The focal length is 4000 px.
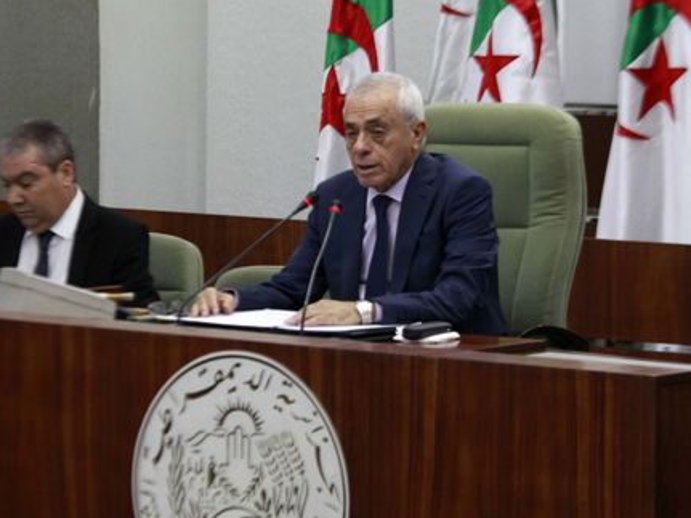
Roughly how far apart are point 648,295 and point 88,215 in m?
2.03

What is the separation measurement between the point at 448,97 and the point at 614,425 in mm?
8672

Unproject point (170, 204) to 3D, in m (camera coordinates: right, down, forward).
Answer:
(-0.78, -0.24, 17.79)

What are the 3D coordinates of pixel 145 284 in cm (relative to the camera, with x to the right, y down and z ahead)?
(-47, 6, 929)

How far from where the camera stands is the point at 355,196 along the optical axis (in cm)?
884

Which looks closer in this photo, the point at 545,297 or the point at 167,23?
the point at 545,297

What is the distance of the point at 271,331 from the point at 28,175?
3.01 m

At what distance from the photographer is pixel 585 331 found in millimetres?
11230

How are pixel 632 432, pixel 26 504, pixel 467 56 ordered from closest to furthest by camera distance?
pixel 632 432 < pixel 26 504 < pixel 467 56

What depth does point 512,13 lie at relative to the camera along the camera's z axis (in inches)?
533

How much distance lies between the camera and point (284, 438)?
232 inches

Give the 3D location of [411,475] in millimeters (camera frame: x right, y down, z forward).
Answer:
(94, 310, 5730)

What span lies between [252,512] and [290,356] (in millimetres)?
243

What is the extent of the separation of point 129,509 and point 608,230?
730 centimetres

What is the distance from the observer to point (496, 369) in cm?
560

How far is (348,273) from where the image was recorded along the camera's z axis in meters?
8.76

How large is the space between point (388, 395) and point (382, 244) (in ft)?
9.85

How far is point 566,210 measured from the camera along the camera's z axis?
29.7 feet

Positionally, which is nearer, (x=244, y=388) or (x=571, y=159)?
(x=244, y=388)

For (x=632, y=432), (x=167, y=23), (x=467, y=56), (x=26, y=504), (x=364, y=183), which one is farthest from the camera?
(x=167, y=23)

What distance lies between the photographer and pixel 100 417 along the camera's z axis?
617 centimetres

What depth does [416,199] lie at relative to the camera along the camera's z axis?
28.4 ft
